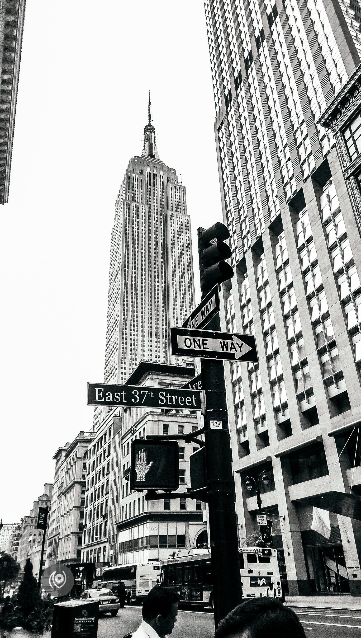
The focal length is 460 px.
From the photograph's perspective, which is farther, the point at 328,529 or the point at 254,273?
the point at 254,273

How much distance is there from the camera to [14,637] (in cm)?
1368

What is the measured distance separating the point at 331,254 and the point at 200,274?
3655cm

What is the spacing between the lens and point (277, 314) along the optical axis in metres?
46.1

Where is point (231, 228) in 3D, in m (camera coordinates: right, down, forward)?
(6.93, -12.35, 62.28)

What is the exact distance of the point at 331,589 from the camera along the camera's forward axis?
3588 cm

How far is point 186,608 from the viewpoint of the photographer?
2931 centimetres

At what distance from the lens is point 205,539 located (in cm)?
7088

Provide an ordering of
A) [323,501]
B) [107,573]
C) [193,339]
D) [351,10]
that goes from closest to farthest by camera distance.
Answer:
1. [193,339]
2. [323,501]
3. [351,10]
4. [107,573]

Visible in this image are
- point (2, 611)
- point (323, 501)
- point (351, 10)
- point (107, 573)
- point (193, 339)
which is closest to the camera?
point (193, 339)

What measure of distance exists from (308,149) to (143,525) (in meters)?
56.4

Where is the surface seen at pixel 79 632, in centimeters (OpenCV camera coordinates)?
(-193, 601, 873)

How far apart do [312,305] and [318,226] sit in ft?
23.4

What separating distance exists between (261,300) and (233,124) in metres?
29.3

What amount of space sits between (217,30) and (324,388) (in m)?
66.1

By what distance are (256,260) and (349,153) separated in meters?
19.1

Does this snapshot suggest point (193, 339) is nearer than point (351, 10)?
Yes

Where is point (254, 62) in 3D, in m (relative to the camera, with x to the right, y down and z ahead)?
(9.64, -33.63, 59.78)

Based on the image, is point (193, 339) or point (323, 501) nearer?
point (193, 339)

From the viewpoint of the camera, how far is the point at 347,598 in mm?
30078

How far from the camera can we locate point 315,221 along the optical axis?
4162 cm

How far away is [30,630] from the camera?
15414 millimetres

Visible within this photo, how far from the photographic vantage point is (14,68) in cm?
2344
